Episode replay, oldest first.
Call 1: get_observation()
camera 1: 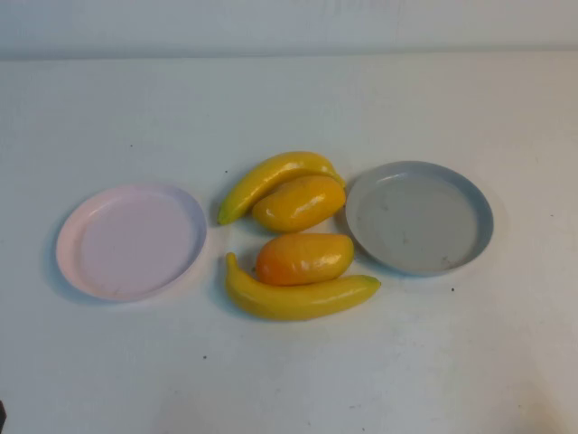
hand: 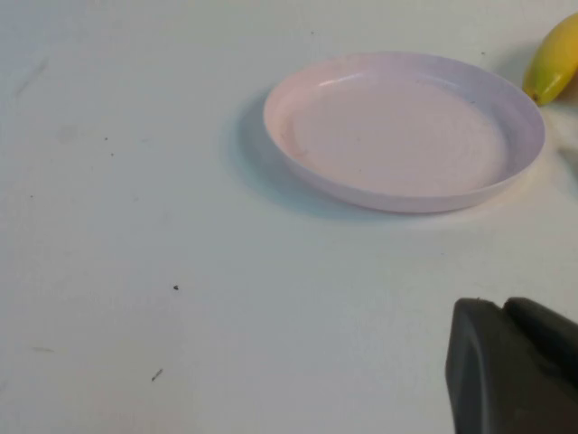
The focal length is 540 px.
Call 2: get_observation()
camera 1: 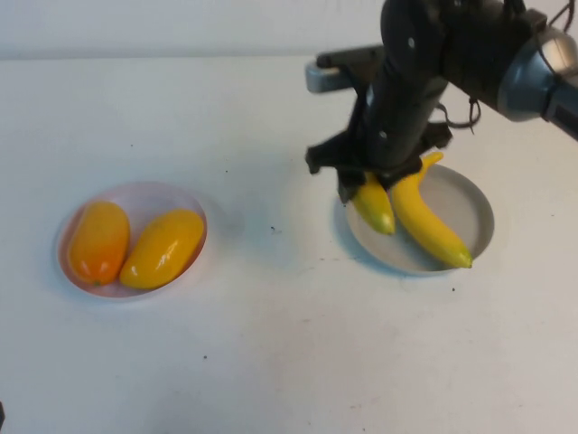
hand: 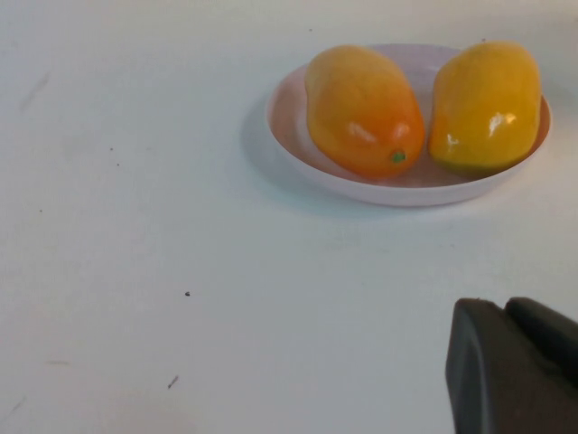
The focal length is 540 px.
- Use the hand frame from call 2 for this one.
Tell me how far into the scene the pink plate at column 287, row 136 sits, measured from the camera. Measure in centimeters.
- 37.0 cm
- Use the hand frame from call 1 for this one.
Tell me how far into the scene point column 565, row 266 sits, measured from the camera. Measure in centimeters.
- 29.1 cm
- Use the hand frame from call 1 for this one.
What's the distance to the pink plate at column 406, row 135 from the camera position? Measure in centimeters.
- 38.1 cm
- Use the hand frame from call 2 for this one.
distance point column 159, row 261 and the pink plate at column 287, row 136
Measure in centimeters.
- 12.6 cm
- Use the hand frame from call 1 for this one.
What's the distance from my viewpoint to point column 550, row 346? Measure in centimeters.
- 8.9 cm
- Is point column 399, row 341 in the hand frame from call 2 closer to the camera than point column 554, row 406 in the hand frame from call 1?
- No
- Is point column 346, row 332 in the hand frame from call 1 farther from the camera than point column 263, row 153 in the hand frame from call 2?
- No
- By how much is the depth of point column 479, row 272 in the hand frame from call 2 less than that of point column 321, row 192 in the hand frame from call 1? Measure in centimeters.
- 5.6 cm
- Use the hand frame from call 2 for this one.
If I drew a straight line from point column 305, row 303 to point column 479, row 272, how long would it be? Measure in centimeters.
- 9.2 cm
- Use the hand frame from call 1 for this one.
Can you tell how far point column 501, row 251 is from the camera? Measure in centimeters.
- 30.0 cm
